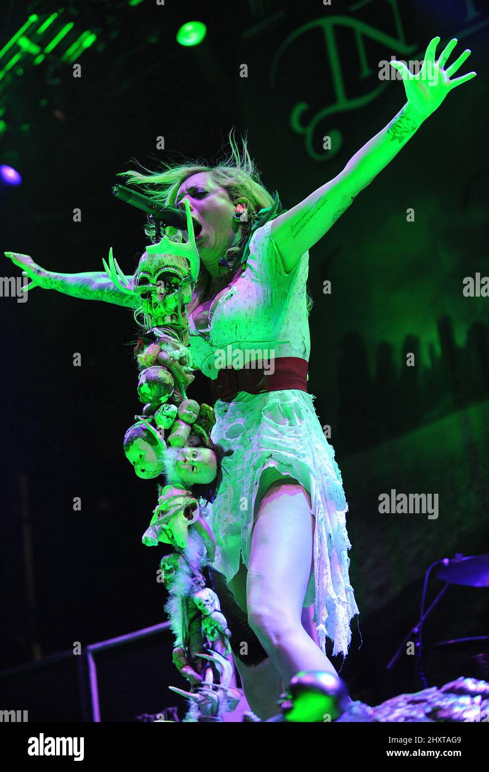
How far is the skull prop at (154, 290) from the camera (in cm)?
191.6
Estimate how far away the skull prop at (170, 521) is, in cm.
175.4
